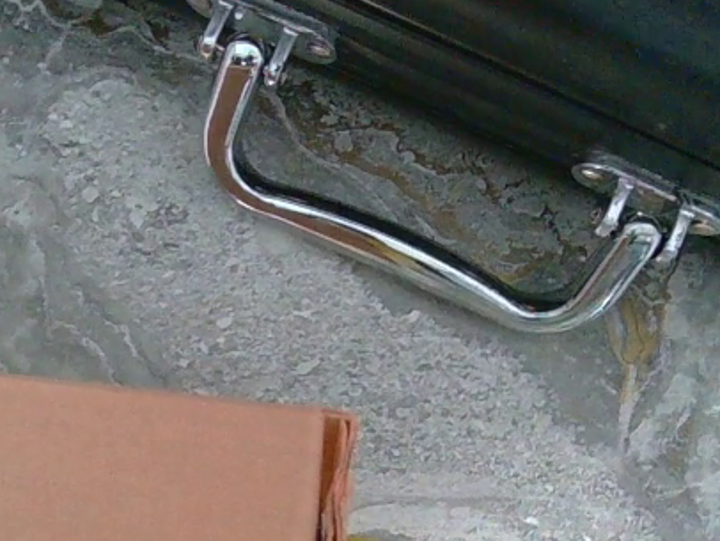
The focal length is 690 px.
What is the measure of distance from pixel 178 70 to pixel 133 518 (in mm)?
142

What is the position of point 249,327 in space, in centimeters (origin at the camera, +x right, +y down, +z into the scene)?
(-2.7, 1.4, 16.7)

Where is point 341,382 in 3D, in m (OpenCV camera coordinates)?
(-0.005, 0.027, 0.169)

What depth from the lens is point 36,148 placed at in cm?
16.7

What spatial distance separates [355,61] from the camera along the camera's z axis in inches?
6.18

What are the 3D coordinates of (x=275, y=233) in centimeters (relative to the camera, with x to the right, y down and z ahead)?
(-2.1, -0.9, 17.4)

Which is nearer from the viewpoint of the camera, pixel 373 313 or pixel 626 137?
pixel 626 137

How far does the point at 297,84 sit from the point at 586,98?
0.244 ft

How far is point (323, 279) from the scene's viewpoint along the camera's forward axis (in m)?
0.173

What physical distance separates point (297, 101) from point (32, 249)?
7.6 cm

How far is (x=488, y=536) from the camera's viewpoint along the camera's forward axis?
6.60 inches

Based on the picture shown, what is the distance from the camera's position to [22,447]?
0.063 meters

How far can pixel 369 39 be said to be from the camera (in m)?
0.148

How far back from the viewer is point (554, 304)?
0.170m

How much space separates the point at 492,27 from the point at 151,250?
0.300ft

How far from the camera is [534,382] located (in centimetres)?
17.8

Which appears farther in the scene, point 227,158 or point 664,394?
point 664,394

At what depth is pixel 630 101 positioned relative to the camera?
0.139 m

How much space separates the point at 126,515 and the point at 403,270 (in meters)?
0.116

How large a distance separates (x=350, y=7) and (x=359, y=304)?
6.9 cm
